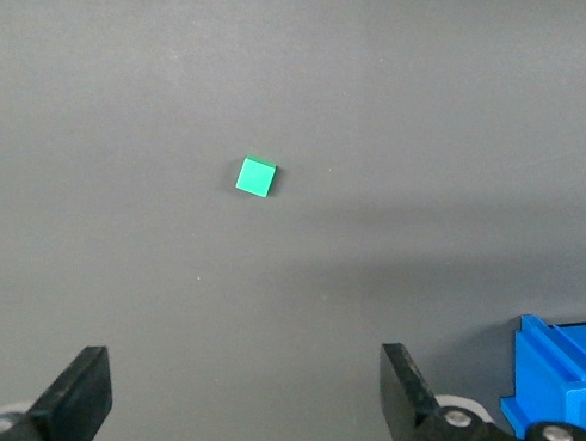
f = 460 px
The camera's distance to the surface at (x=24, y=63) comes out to 521 mm.
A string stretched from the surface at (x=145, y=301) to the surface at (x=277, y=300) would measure 170 mm.
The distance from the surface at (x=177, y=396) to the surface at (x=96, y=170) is 317 mm.
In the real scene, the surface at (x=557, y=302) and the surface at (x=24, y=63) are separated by 708 mm, point to point.
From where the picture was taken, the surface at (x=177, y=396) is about 625 mm away.
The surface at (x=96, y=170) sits 551 mm from the camera.
